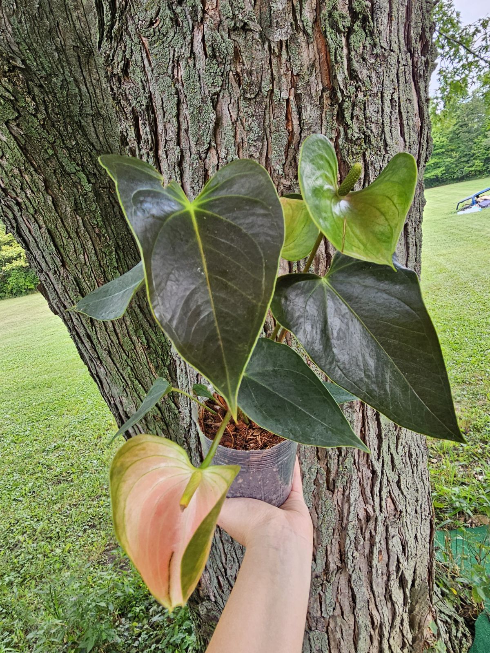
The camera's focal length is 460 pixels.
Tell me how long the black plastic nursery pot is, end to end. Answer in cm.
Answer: About 10 cm
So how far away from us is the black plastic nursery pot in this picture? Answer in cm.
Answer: About 48 cm
